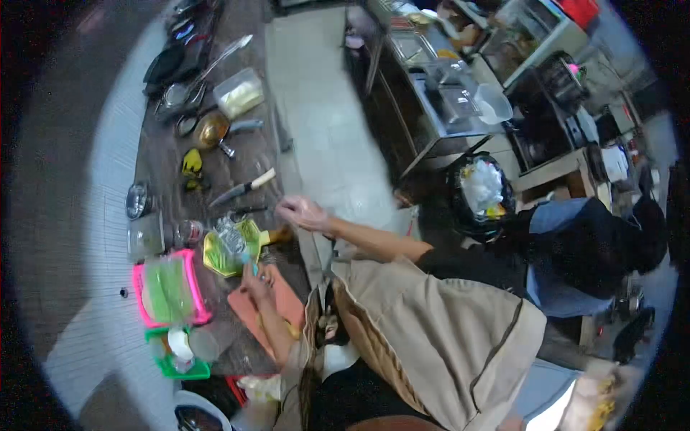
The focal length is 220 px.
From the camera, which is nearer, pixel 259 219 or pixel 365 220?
pixel 259 219

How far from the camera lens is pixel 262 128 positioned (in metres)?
0.751

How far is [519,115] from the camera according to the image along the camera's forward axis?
1.425m

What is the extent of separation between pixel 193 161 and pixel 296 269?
59.5 cm

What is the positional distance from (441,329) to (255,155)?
771mm

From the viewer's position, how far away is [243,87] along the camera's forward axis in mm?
756

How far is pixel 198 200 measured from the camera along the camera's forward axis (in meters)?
0.697

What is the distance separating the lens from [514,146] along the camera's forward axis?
168.8cm

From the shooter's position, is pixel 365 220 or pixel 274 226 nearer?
pixel 274 226

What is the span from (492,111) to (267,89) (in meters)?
1.110

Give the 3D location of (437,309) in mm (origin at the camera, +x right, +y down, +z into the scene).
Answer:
(84, 86, 181)

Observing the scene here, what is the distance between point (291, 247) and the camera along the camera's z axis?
0.669 meters

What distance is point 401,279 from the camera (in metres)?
0.253

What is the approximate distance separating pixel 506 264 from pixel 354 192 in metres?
1.210

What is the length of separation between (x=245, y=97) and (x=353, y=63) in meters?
1.409

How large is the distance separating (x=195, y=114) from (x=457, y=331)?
1.092m

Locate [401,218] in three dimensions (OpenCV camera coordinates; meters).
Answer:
(0.396, 0.013, 1.594)

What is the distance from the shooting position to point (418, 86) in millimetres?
849

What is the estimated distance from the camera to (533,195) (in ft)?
5.448

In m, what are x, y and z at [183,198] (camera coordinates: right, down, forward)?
(-0.646, -0.071, 0.692)
